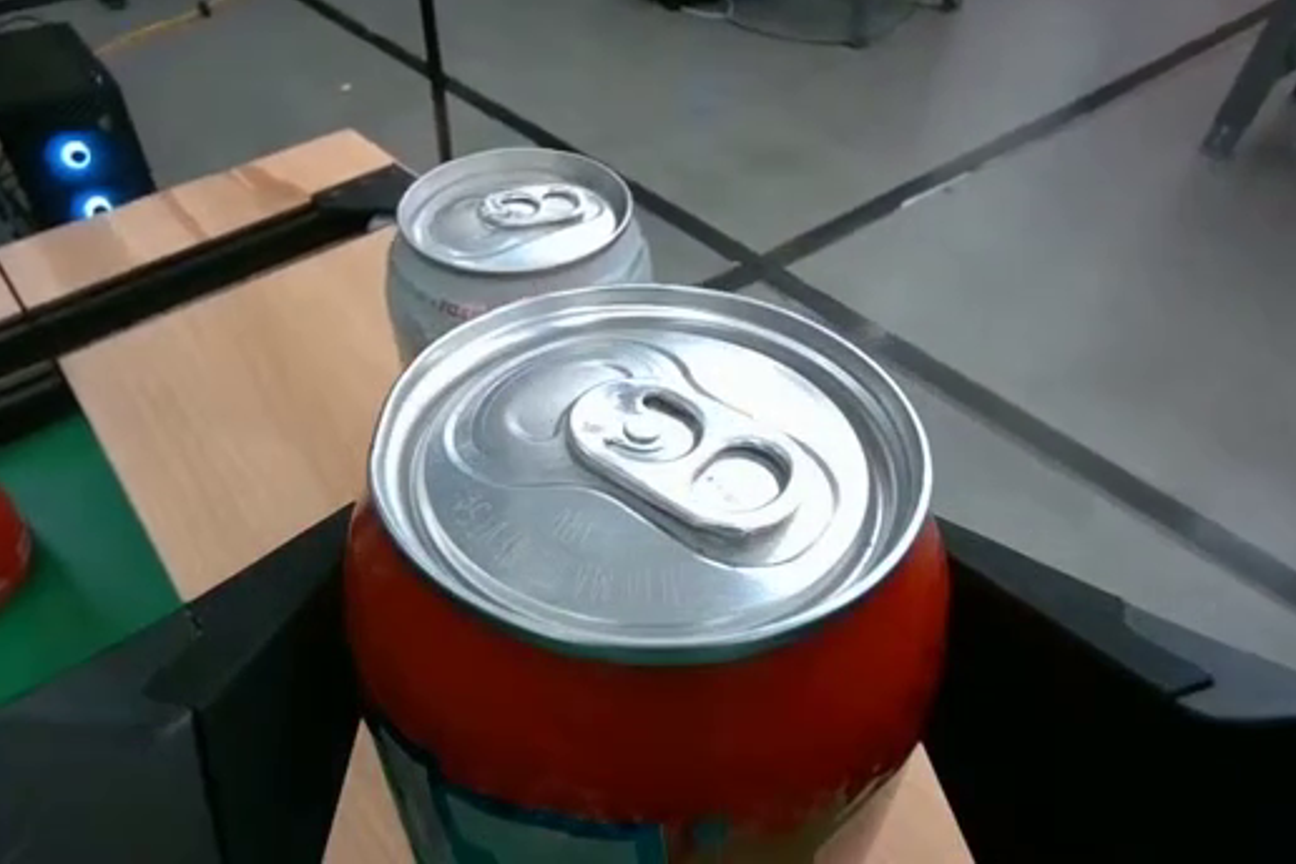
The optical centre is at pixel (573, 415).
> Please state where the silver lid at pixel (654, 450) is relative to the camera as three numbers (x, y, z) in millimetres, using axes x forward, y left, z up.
(78, -8, -4)
